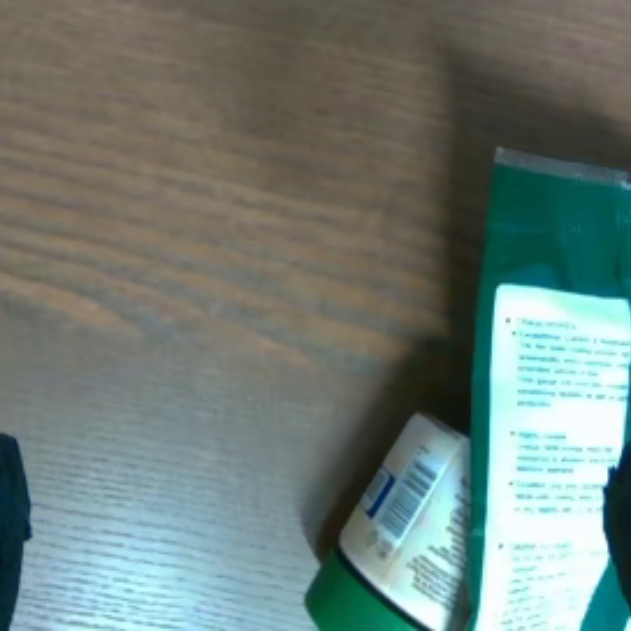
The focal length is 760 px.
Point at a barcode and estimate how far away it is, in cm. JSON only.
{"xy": [407, 499], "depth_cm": 26.1}
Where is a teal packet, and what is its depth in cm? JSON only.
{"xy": [627, 258], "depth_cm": 26.1}
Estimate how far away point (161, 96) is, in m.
0.329
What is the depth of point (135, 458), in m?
0.309
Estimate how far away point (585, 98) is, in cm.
34.3
